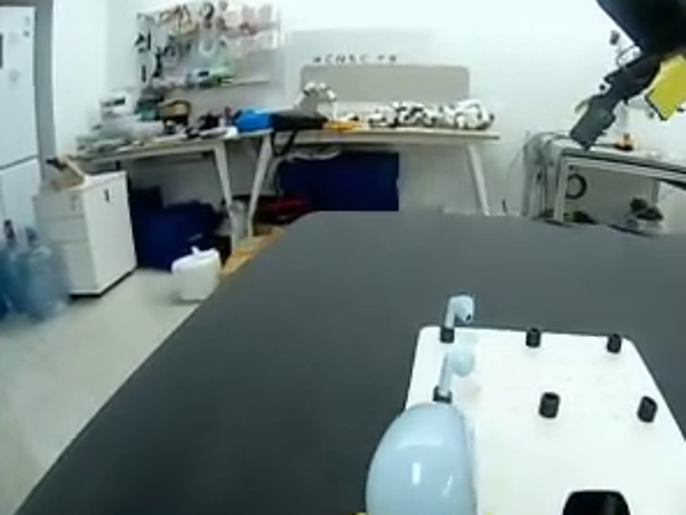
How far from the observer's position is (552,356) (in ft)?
0.99

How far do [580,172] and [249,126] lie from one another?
1.88 meters

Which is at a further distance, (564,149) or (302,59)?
(302,59)

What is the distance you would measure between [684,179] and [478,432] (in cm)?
235.9

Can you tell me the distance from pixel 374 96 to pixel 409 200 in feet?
2.37

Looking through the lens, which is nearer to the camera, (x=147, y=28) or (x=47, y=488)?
(x=47, y=488)

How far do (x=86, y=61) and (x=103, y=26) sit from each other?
341 mm

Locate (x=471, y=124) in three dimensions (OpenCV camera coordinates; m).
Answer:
(0.698, -0.772, 2.644)

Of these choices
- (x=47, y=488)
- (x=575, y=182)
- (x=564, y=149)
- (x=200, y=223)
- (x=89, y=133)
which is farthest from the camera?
(x=89, y=133)

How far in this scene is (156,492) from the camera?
0.709ft

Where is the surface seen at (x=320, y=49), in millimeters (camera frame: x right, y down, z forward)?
(-186, -1348, 2985)

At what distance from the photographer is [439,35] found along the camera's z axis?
279.8 centimetres

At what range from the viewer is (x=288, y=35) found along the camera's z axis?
300.2 cm

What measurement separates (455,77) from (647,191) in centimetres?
145.2

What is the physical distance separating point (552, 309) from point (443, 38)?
2.83m

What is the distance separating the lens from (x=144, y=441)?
0.834ft

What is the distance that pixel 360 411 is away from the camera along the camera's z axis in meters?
0.27

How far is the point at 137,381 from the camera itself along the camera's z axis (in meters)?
0.32

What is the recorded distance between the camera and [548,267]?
48.4 centimetres

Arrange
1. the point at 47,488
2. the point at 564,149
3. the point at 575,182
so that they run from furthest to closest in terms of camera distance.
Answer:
the point at 575,182 > the point at 564,149 > the point at 47,488

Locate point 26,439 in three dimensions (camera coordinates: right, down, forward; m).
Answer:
(-1.155, 0.565, 1.384)

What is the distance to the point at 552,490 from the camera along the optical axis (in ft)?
0.62
